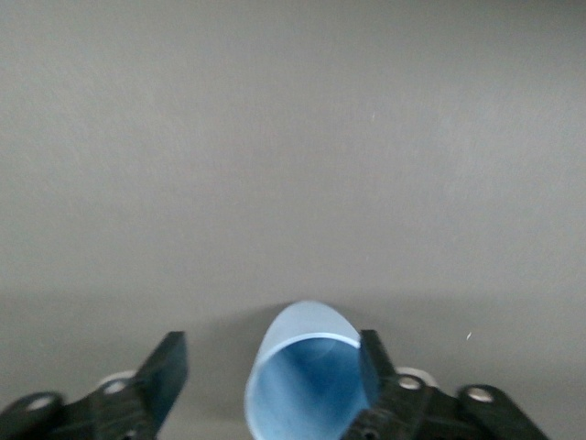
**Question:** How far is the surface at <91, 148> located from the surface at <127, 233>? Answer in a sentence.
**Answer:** The vector from the surface at <91, 148> to the surface at <127, 233> has a length of 7.4 cm.

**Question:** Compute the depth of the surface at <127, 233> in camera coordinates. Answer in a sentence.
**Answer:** The camera sees the surface at <127, 233> at a depth of 28.5 cm.

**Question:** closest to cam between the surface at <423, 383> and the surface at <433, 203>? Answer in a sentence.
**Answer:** In the comparison between the surface at <423, 383> and the surface at <433, 203>, the closer to the camera is the surface at <423, 383>.

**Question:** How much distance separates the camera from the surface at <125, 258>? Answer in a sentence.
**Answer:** The distance from the camera to the surface at <125, 258> is 28.6 cm.

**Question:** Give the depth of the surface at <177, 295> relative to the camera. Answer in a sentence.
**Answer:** The z-distance from the camera to the surface at <177, 295> is 28.9 cm.

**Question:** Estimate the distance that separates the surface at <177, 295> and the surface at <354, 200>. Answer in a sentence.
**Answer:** The surface at <354, 200> lies at a distance from the surface at <177, 295> of about 16.6 cm.

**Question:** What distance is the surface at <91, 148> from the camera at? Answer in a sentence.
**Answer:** The camera is separated from the surface at <91, 148> by 28.1 cm.

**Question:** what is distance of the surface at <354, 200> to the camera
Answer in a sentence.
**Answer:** The surface at <354, 200> sits 29.8 cm from the camera.

